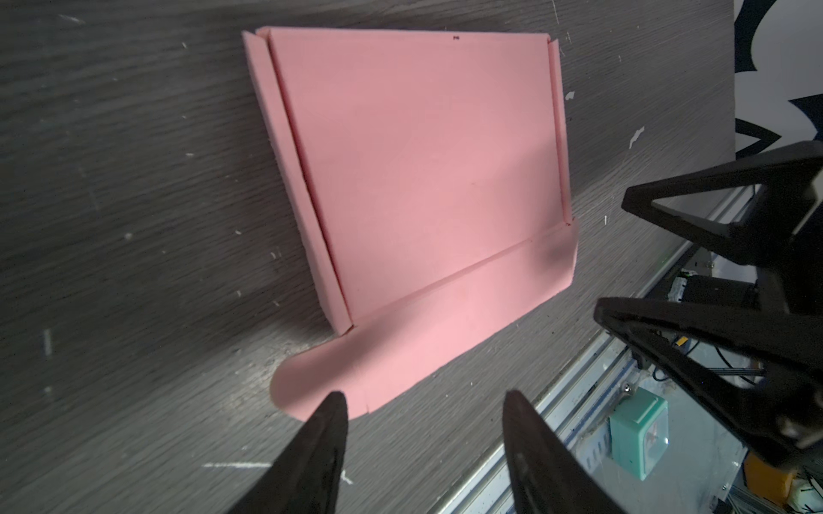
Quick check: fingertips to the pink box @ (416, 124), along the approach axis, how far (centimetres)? About 7.0 centimetres
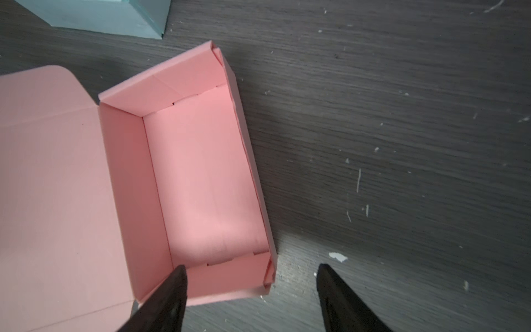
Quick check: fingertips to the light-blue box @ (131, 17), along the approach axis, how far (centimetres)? About 13.2 centimetres
